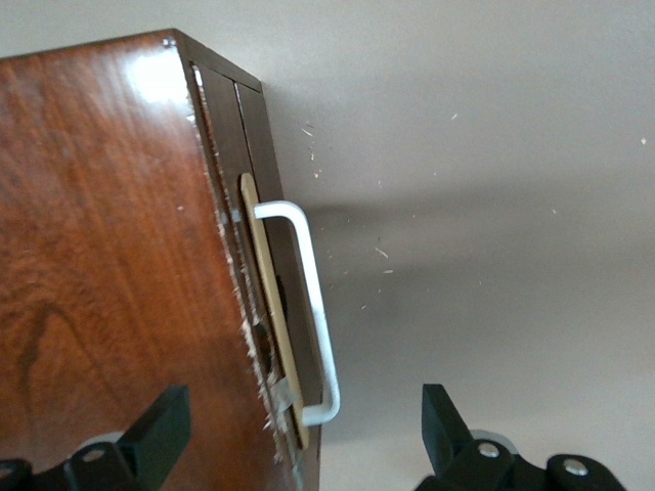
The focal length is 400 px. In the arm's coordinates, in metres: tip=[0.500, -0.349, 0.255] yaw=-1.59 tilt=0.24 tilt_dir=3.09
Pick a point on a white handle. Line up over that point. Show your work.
White handle: pixel (314, 414)
Going straight down, the gripper lands at: (315, 293)
Error right in the image ≈ -0.003 m
Error up in the image ≈ -0.093 m
Image right, in the arm's axes = (cos(yaw), sin(yaw)) = (cos(-1.59), sin(-1.59)) = (-0.019, -1.000)
Image up, in the arm's axes = (-sin(yaw), cos(yaw)) = (1.000, -0.019)
Move = error right × image right + error up × image up = -0.003 × (-0.019, -1.000) + (-0.093) × (1.000, -0.019) = (-0.093, 0.005) m
New position = tip + move = (0.500, -0.349) + (-0.093, 0.005) = (0.407, -0.344) m
Distance to move = √((-0.093)² + 0.005²) = 0.093 m
Lined up already (within 0.02 m)? 0.093 ≥ 0.02, so no
